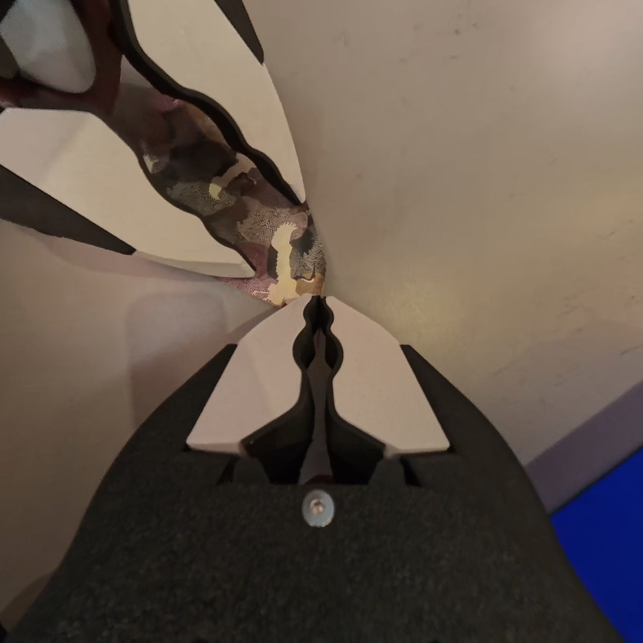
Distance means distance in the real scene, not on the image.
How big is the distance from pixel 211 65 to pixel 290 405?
0.111 metres

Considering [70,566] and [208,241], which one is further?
[208,241]

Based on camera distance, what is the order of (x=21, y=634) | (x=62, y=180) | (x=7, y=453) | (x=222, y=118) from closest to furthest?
(x=21, y=634)
(x=62, y=180)
(x=222, y=118)
(x=7, y=453)

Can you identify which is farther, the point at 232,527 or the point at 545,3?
the point at 545,3

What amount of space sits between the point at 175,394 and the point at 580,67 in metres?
0.264

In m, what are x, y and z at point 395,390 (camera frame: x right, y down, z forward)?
(0.021, 0.020, 0.078)

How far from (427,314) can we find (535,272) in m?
0.067

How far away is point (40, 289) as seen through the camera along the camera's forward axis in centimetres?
14.3

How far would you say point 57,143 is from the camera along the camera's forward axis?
7.4cm

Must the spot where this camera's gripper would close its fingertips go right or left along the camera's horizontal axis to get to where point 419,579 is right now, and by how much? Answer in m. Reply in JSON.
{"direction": "right", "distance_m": 0.016}

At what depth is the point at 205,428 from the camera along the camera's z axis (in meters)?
0.067

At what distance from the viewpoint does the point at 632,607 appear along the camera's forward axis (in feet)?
0.346

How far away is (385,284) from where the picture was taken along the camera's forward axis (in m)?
0.151

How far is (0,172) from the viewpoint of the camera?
0.229 ft

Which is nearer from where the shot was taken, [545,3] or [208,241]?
[208,241]

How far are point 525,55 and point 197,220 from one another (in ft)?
0.673

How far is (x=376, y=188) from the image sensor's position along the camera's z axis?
151 mm

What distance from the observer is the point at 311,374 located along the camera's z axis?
0.150 metres

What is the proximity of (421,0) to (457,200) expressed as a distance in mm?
113

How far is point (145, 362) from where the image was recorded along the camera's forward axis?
5.72 inches

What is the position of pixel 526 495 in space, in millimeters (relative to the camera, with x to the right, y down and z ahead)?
(42, 36, 55)

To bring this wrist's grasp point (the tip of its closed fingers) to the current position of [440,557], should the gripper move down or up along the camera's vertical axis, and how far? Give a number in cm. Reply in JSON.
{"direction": "down", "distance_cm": 4.9}

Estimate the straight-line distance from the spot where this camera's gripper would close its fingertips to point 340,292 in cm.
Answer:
1.5

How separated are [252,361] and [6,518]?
178 millimetres

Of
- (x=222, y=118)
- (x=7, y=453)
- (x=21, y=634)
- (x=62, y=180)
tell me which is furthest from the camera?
(x=7, y=453)

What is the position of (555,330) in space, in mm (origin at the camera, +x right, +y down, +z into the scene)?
(134, 5, 155)

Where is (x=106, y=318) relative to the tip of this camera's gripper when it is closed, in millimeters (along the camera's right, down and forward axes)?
(-114, 9, 2)
